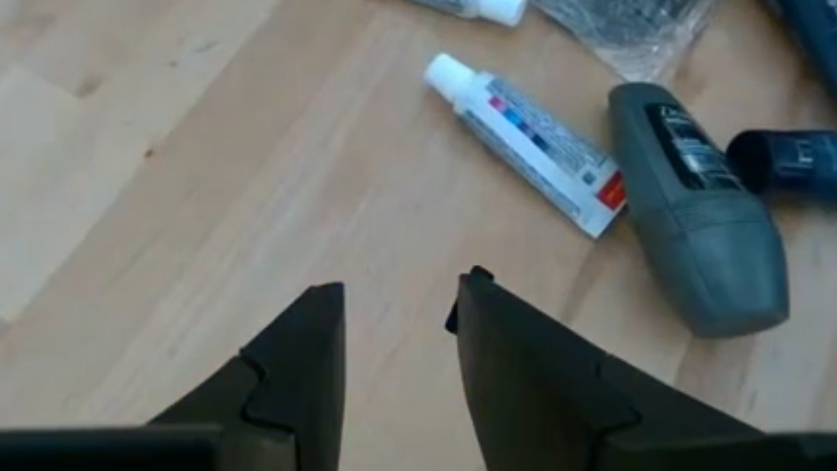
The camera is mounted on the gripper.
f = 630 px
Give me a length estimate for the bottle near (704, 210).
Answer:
0.104 meters
